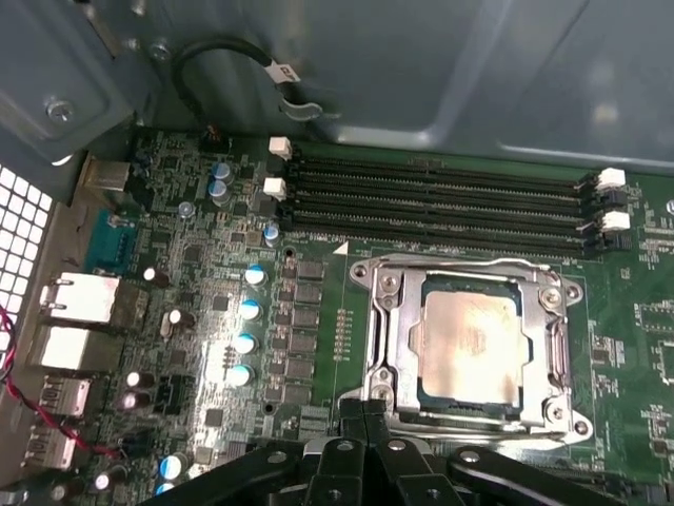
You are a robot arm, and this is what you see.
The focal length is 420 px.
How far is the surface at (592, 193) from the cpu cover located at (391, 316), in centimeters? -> Straight line: 10.7cm.
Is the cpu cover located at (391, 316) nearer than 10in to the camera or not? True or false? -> True
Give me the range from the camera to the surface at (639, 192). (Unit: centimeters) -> Around 19.8cm.
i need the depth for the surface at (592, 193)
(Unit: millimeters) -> Estimated at 186mm.
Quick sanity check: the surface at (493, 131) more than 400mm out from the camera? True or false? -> False
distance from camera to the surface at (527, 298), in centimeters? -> Looks like 17.6cm.
